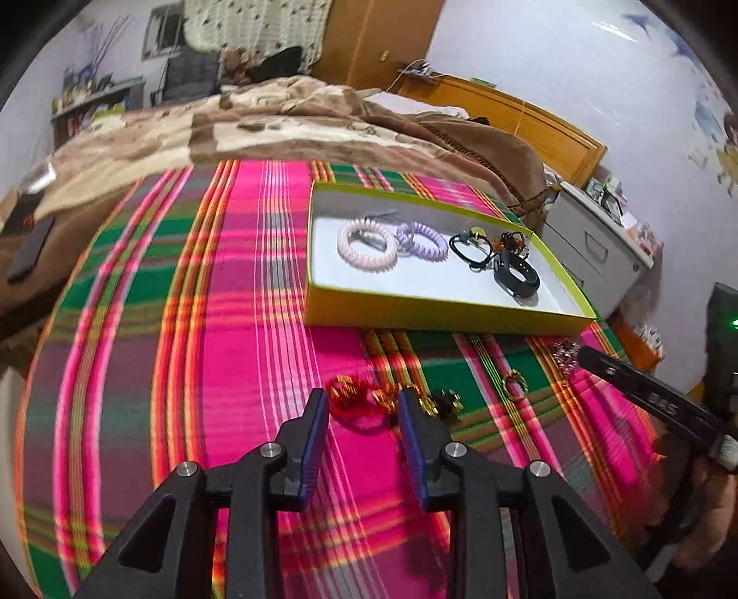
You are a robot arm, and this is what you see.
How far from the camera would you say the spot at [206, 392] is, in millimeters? approximately 129 millimeters
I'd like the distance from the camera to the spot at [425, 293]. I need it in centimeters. approximately 22.0 centimeters
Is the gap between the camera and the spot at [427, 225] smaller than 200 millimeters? no
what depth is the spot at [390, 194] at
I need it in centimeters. approximately 26.6 centimeters
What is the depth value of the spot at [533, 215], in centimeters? approximately 77.2 centimeters
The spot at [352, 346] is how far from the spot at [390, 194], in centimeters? approximately 17.5 centimeters
